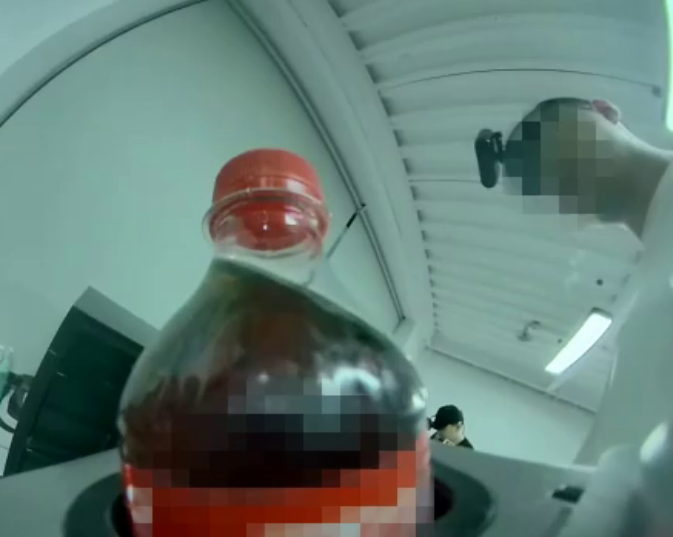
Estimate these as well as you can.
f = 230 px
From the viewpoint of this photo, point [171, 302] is 0.887 m away.
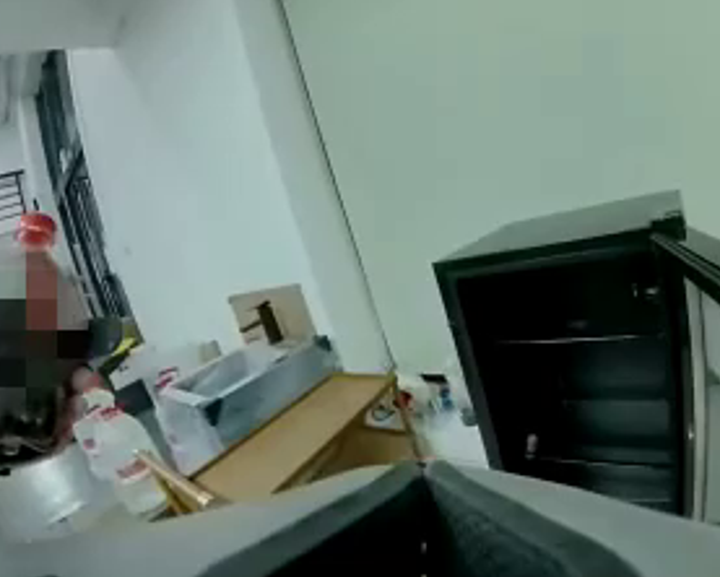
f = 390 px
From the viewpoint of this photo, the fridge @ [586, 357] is 0.744 m away.
